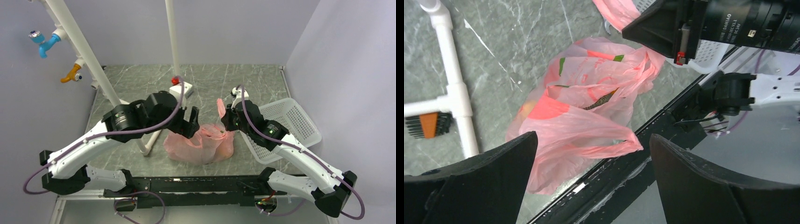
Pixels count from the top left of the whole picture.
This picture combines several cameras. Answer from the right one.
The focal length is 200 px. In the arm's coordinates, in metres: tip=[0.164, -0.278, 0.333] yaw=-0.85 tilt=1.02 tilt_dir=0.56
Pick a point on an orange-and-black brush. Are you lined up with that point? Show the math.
Orange-and-black brush: pixel (427, 125)
Spot straight below the gripper: (577, 136)
Gap right in the picture ≈ -0.263 m
Gap up in the picture ≈ 0.017 m
Picture right, in the arm's axes = (cos(yaw), sin(yaw)) = (cos(-0.85), sin(-0.85)) = (0.660, -0.751)
Picture up, in the arm's axes = (-sin(yaw), cos(yaw)) = (0.751, 0.660)
Move = gap right · picture right + gap up · picture up = -0.263 · (0.660, -0.751) + 0.017 · (0.751, 0.660) = (-0.161, 0.209) m
Goal = tip + move = (0.164, -0.278) + (-0.161, 0.209) = (0.003, -0.069) m
Distance to move = √((-0.161)² + 0.209²) = 0.264 m
Lined up (within 0.02 m)? 0.264 ≥ 0.02, so no
